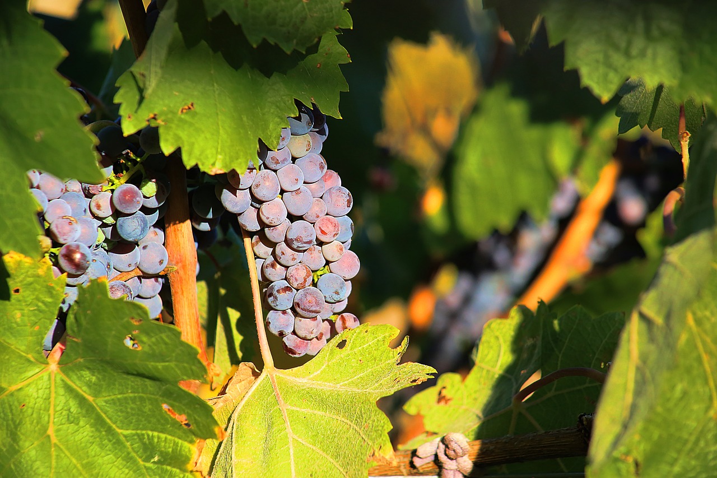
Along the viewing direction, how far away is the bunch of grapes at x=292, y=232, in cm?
About 43.9 centimeters.
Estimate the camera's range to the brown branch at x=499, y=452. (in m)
Estimated at 0.449 meters.
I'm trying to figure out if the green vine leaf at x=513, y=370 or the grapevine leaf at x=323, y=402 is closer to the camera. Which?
The grapevine leaf sits closer.
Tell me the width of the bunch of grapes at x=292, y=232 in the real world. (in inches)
Something like 2.9 inches.
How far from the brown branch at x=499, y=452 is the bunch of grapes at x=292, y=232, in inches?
They're about 5.7 inches apart.
